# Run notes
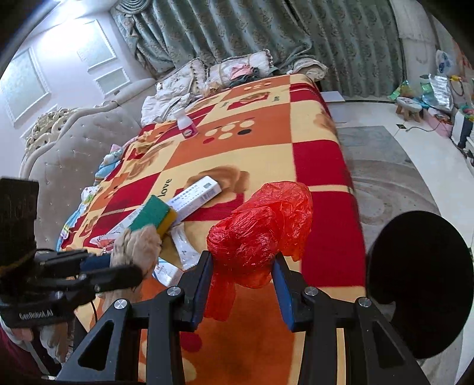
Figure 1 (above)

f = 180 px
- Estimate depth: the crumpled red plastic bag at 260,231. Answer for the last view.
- Depth: 4.3 inches.
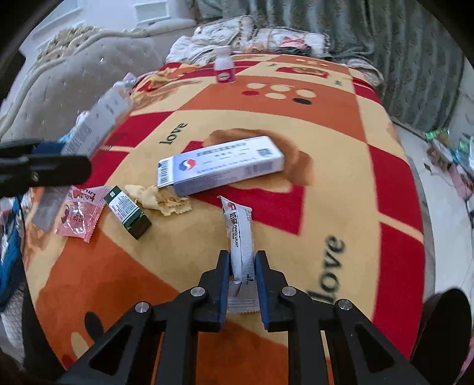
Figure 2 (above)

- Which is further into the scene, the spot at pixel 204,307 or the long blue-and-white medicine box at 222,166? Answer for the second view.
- The long blue-and-white medicine box at 222,166 is the more distant one.
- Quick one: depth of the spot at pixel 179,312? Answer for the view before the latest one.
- I'd say 2.6 inches.
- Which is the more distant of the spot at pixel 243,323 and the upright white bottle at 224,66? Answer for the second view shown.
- The upright white bottle at 224,66 is more distant.
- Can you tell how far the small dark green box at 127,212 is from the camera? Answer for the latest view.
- Approximately 5.9 inches.
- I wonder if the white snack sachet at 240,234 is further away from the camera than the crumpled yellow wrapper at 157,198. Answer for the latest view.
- No
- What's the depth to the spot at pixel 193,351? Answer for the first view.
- Roughly 6.1 inches from the viewpoint.
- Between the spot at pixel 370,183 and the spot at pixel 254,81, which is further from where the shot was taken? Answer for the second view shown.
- The spot at pixel 254,81 is farther.
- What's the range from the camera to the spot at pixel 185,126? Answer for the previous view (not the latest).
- Close to 20.5 inches.
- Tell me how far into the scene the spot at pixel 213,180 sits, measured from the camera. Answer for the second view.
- The spot at pixel 213,180 sits about 6.6 inches away.
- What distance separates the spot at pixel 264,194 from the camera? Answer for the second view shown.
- It's 6.7 inches away.
